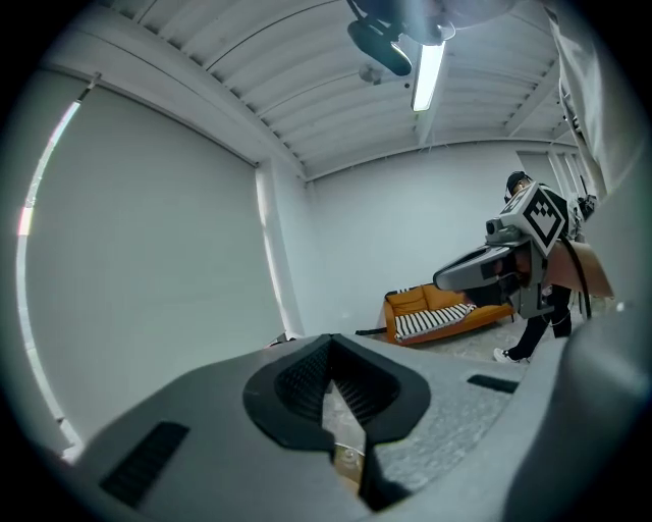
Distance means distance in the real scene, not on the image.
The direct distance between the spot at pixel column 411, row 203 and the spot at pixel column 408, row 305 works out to 1.57 m.
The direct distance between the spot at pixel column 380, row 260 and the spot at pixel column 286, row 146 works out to 2.23 m.
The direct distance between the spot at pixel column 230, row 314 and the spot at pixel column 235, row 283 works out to 0.25 m.
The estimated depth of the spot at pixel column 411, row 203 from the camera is 2.18 m.
